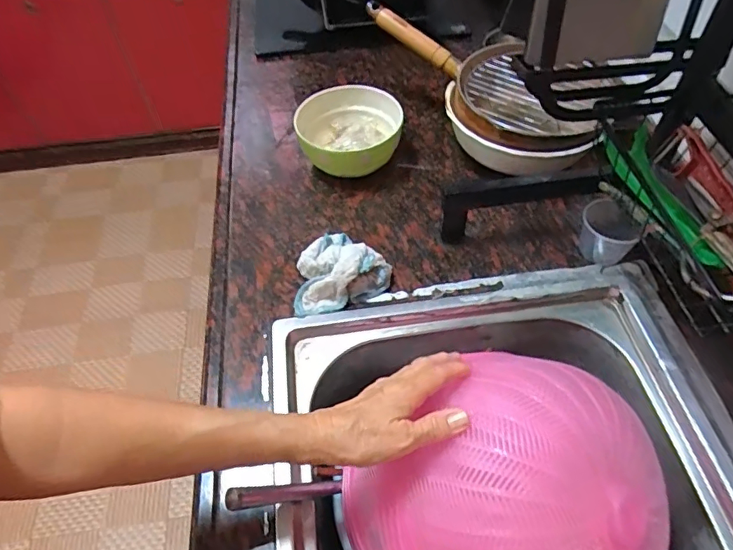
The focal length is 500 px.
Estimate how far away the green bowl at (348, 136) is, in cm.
72.7
